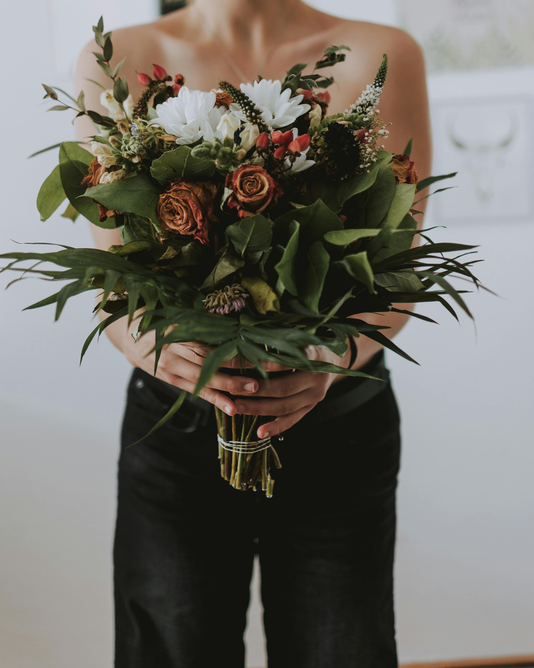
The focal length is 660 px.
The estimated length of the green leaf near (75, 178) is eleven centimetres.
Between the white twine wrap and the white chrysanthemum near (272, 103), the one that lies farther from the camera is the white twine wrap.
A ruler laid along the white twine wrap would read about seven centimetres.
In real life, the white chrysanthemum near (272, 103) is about seven centimetres long.
